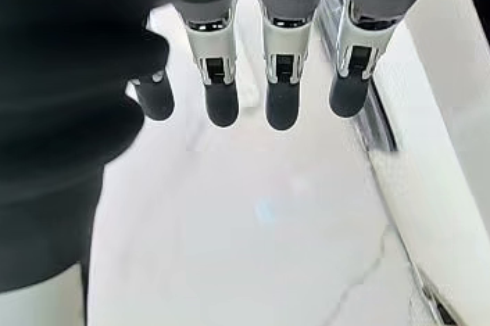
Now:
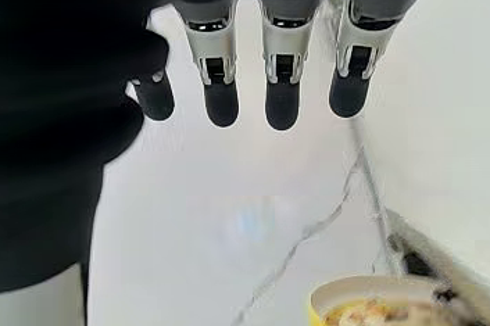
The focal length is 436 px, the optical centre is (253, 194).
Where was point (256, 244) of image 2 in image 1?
[309, 287]
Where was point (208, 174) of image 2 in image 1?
[264, 234]
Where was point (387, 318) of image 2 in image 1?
out of view
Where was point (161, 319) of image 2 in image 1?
out of view
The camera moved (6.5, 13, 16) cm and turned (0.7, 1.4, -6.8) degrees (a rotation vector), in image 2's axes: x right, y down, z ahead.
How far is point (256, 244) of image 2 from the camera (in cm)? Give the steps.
In image 1: (309, 287)
Lens distortion: small
Corrected for the turn = (309, 287) rotated by (-0.7, -1.4, 6.8) degrees = (287, 298)
Disparity in y = 298 − 244 = 54 px
Pixels from centre = 298 − 194 = 104 px
Depth = (focal length × move down − pixels from centre × move ahead) ÷ disparity = (436 × 13 − 104 × 16) ÷ 54 = (5668 − 1664) ÷ 54 = 4004 ÷ 54 = 74.1 cm
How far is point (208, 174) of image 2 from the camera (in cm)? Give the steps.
In image 1: (264, 234)
Lens distortion: small
Corrected for the turn = (264, 234) rotated by (-0.7, -1.4, 6.8) degrees = (248, 240)
Disparity in y = 240 − 174 = 66 px
Pixels from centre = 240 − 194 = 46 px
Depth = (focal length × move down − pixels from centre × move ahead) ÷ disparity = (436 × 13 − 46 × 16) ÷ 66 = (5668 − 736) ÷ 66 = 4932 ÷ 66 = 74.7 cm
